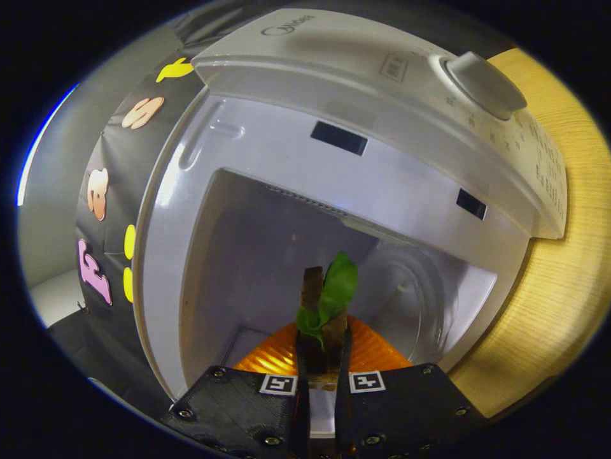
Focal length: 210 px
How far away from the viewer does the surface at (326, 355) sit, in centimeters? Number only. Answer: 9.3
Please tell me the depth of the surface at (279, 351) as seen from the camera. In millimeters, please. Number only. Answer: 89
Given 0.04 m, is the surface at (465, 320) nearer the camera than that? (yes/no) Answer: no
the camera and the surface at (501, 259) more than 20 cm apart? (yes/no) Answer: no
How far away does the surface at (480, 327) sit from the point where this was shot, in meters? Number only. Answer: 0.096
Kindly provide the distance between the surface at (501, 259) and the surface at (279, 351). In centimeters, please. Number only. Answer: 14.6
